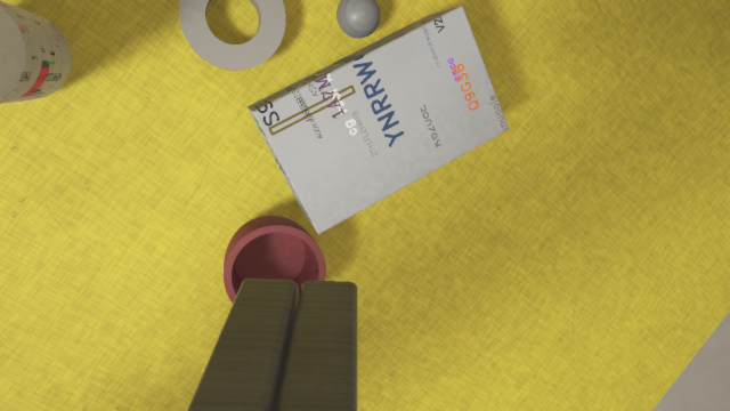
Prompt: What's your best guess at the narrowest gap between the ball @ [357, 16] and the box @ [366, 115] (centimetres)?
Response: 0.6

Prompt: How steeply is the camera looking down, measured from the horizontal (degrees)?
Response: 70

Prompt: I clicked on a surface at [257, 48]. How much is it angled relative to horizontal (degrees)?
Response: 0

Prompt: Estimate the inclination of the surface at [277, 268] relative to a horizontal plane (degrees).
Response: 0

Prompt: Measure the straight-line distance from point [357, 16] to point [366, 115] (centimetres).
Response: 6.5

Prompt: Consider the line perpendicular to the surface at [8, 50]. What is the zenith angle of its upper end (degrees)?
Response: 69

